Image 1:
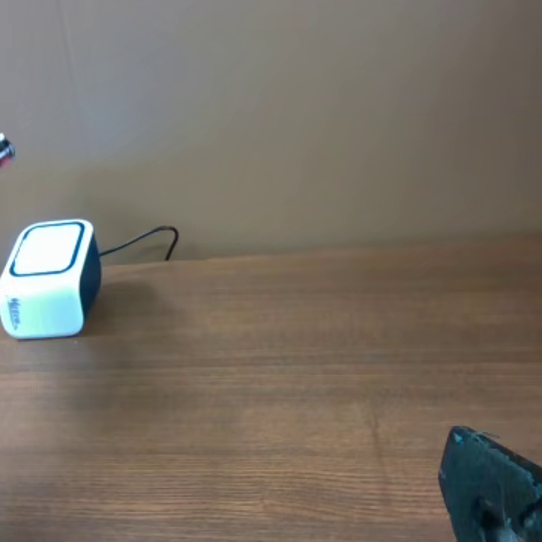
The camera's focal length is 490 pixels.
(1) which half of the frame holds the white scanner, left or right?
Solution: left
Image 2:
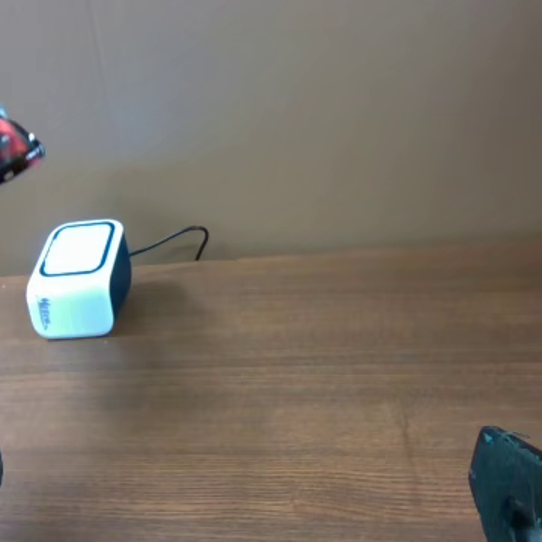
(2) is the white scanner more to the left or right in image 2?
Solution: left
